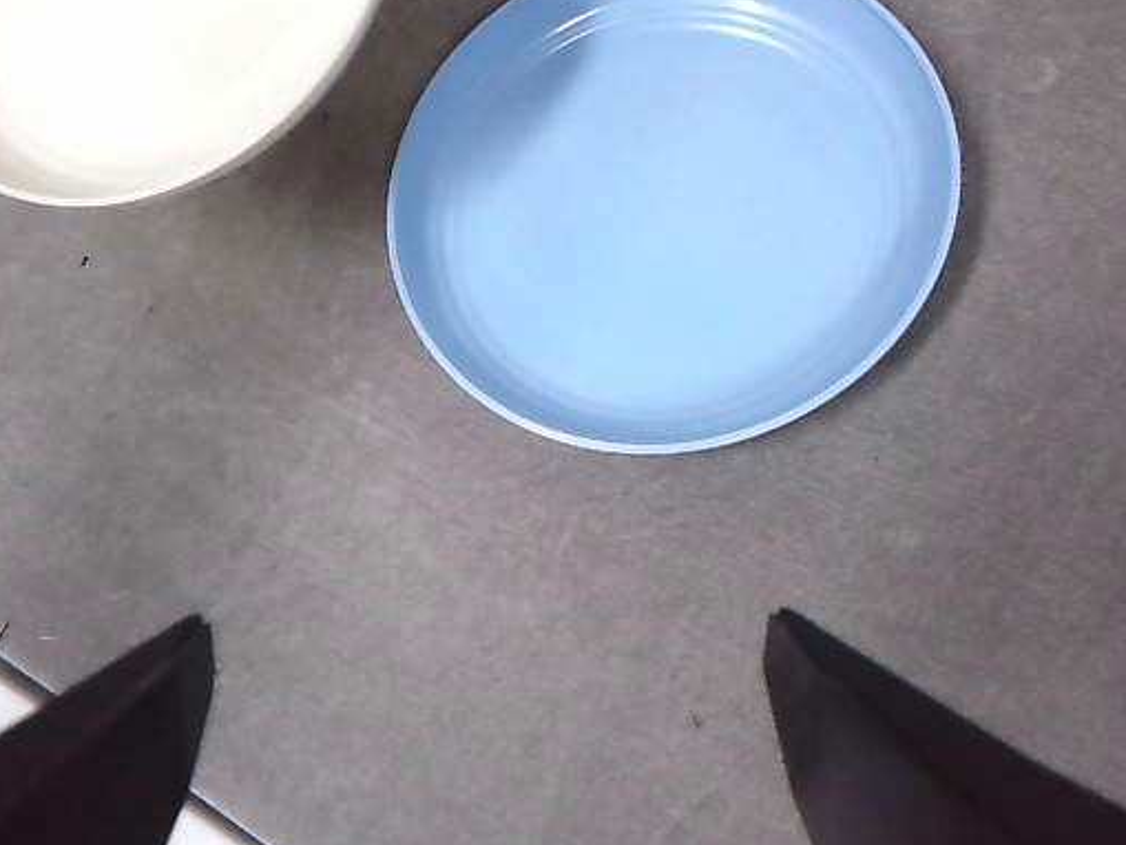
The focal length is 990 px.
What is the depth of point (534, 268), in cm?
38.0
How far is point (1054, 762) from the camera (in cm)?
29.8
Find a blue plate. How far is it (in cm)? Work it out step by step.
Pixel: (675, 189)
Endpoints: (390, 197), (958, 197)
Span in pixels = 958 - 390 = 568 px
True span ≈ 19.9 cm
Distance = focal length · true span / span in pixels = 990 · 19.9 / 568 = 34.7 cm
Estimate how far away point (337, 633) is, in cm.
36.2
